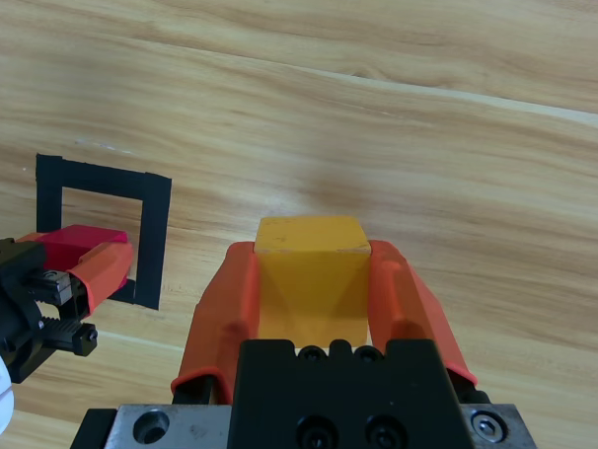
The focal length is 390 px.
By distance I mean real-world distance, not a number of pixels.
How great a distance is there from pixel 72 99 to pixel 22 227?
107 mm

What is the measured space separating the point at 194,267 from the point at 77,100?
0.143 meters

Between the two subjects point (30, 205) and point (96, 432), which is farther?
point (30, 205)

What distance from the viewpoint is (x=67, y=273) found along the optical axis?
195 mm

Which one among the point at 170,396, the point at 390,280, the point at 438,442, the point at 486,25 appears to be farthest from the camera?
the point at 170,396

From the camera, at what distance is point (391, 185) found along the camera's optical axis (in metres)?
0.262

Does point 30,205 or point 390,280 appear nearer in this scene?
point 390,280

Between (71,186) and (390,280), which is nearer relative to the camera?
(390,280)

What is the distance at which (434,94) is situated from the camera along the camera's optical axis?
0.249m

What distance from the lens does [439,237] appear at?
26.7cm

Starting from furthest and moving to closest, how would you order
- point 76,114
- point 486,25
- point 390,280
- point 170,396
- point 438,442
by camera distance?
point 170,396, point 76,114, point 486,25, point 390,280, point 438,442

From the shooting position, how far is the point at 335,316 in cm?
14.4

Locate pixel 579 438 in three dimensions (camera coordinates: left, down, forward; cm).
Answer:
(-21.3, 16.2, 28.8)

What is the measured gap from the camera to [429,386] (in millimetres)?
72

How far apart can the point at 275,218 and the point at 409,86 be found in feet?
0.483

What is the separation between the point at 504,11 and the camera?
0.236 m

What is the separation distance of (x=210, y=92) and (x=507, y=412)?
245 millimetres

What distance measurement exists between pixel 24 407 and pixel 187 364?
0.336m

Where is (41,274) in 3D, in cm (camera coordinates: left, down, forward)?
(13.0, 2.5, 19.2)

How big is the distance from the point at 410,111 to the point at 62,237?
0.784 feet

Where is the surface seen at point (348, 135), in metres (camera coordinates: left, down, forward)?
(-0.033, -0.059, 0.258)

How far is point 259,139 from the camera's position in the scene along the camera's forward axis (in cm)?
26.4

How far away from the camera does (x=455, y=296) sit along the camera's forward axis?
0.898ft
